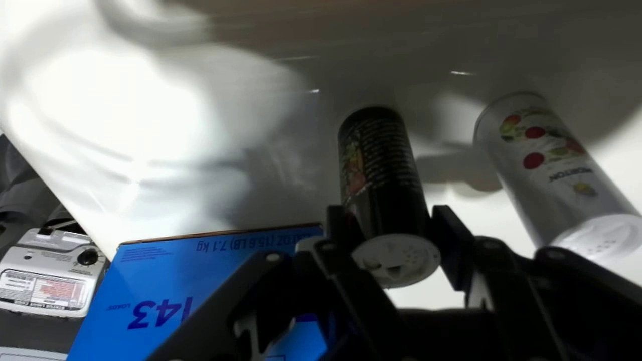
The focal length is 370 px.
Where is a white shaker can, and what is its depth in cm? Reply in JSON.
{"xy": [556, 171], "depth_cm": 15.7}
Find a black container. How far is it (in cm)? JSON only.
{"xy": [376, 165], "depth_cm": 17.3}
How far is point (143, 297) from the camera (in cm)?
24.0
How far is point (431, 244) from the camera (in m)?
0.15
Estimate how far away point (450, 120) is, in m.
0.22
